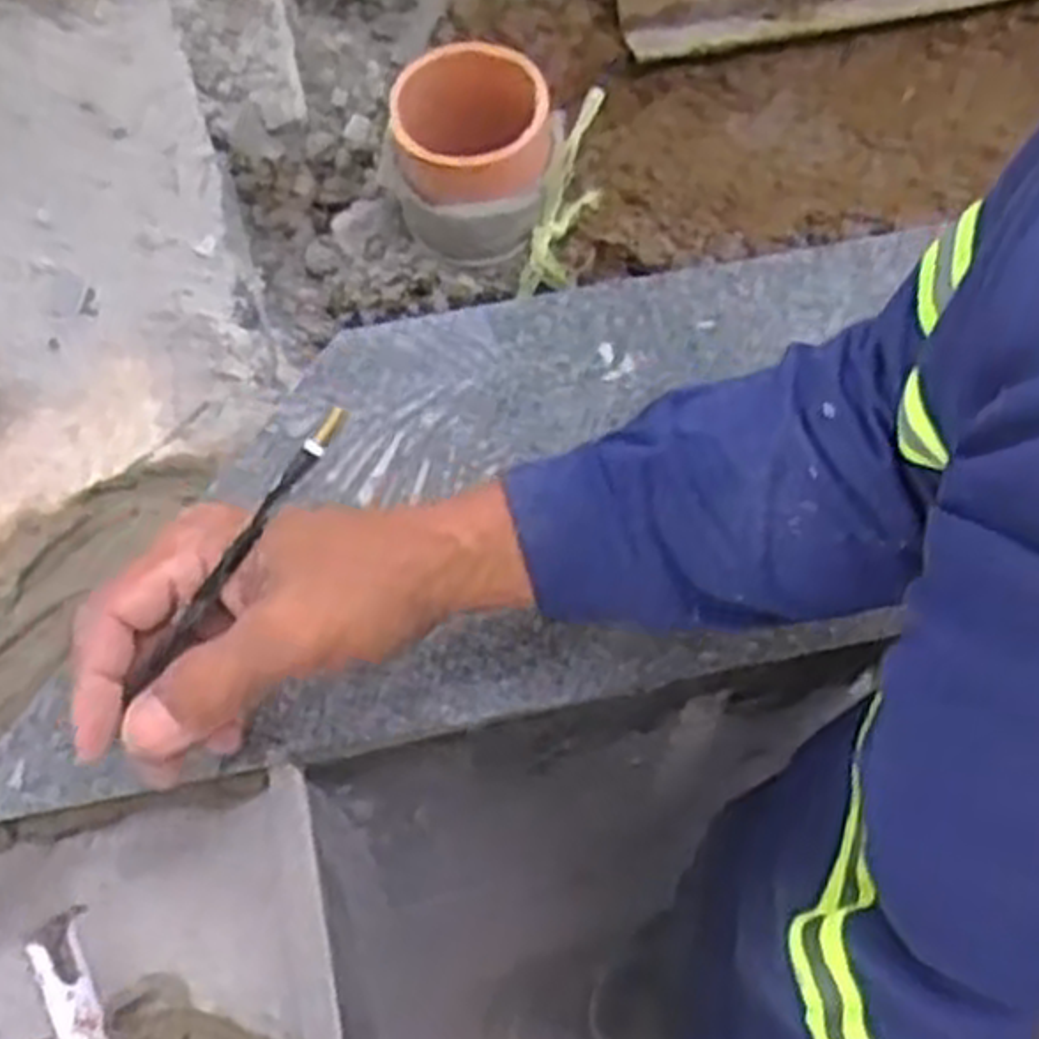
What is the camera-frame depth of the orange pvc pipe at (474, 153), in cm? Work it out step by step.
Edge pixels: (474, 41), (474, 264)
Physical size across the line of sight ≈ 12.2 cm
Apparent size = 264 - 41 = 223 px
Focal length ≈ 1340 px
Depth = focal length * physical size / apparent size = 1340 * 12.2 / 223 = 73.3 cm
